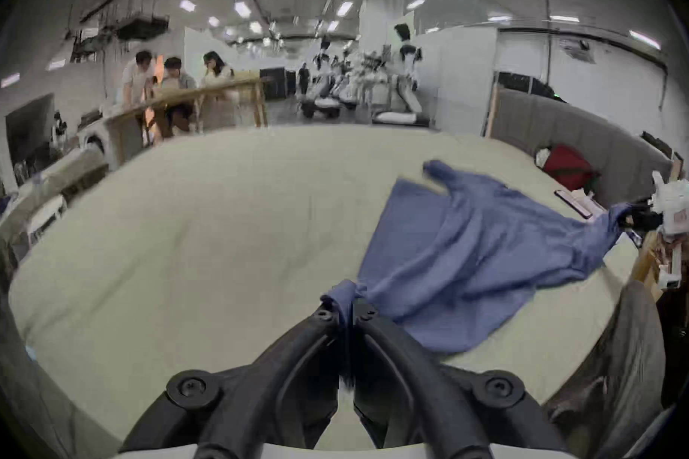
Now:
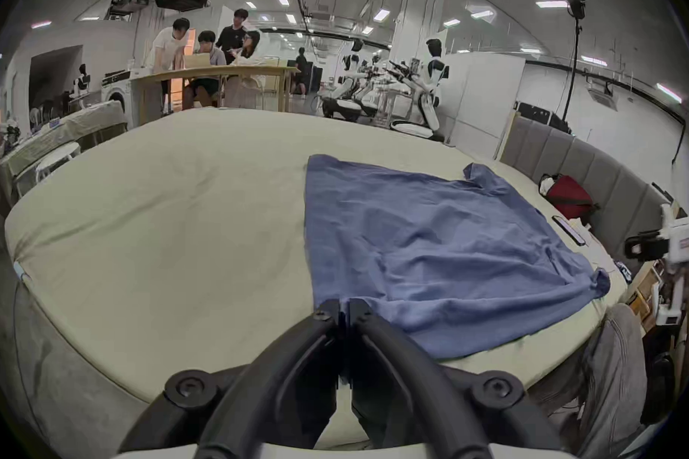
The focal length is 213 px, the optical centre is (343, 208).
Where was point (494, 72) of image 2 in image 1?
[468, 46]
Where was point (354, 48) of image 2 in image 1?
[322, 46]
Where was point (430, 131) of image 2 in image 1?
[414, 116]
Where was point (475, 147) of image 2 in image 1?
[463, 125]
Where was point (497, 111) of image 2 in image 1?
[478, 84]
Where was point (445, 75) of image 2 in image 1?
[418, 57]
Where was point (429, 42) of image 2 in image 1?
[397, 28]
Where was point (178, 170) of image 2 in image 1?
[159, 221]
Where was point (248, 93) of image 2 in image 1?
[224, 107]
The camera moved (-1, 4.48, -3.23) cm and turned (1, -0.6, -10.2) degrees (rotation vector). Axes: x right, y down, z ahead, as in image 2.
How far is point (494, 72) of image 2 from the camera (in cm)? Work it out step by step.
Match in image 1: (468, 46)
Lens distortion: too large to triangulate
Estimated depth ≈ 210.5 cm
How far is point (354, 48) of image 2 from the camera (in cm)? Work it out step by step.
Match in image 1: (322, 46)
Lens distortion: too large to triangulate
Estimated depth ≈ 312.6 cm
